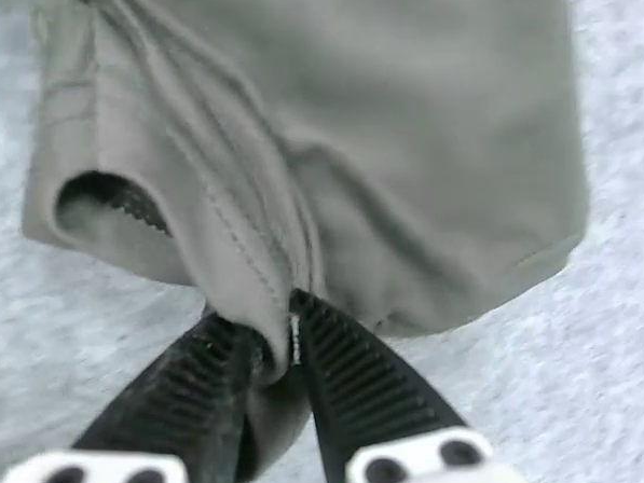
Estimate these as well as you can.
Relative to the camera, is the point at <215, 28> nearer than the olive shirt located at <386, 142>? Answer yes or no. Yes.
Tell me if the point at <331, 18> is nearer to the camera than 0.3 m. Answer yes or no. Yes.
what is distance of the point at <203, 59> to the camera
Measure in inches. 5.3 in.
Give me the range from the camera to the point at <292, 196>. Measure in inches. 6.1 in.
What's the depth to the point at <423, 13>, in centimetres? 14.4 cm.
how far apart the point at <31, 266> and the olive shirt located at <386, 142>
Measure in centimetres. 11.6 cm.
